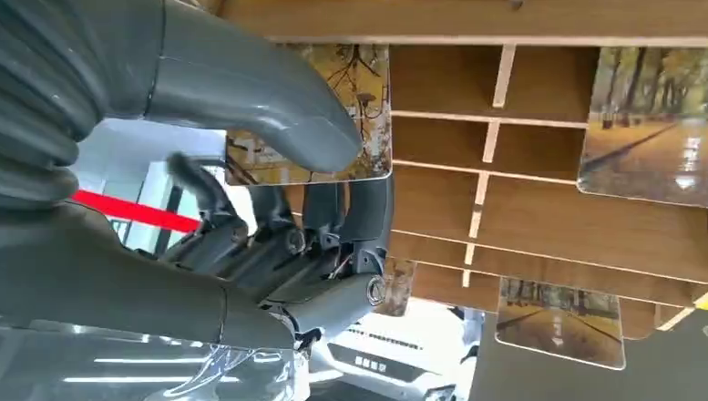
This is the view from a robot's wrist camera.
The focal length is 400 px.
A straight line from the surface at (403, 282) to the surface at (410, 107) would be 0.111 m long.
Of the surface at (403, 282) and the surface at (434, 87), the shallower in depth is the surface at (434, 87).
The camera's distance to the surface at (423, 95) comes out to 0.150 m.
